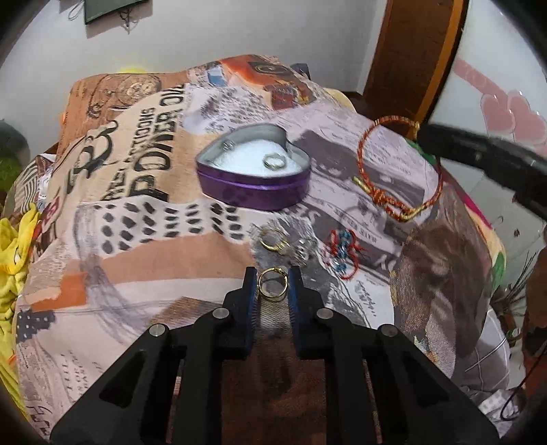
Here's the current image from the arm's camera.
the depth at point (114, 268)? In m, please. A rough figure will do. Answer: It's about 0.10 m away.
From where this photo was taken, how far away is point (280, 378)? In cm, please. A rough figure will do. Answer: 9 cm from the camera.
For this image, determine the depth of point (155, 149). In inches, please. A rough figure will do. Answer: Depth: 7 in.
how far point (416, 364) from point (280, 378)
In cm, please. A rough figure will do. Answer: 7 cm
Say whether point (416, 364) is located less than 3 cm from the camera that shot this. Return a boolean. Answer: false
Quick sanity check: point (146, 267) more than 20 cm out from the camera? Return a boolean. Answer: false
